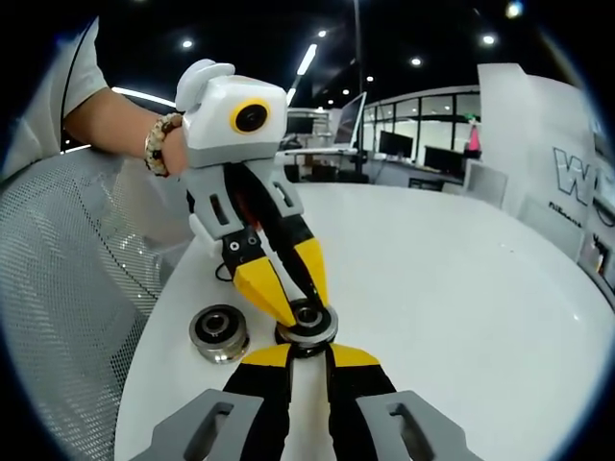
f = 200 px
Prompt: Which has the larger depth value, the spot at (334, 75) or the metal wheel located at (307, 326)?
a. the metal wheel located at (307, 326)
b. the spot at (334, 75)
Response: b.

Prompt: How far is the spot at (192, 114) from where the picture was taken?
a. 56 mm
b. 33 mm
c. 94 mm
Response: c.

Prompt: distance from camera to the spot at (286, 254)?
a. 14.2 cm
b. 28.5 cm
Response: a.

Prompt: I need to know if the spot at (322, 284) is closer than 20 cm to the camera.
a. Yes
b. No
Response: a.

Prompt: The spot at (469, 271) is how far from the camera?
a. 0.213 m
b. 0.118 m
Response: a.

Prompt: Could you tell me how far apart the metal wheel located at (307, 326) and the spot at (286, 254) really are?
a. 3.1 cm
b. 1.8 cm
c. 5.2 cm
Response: c.

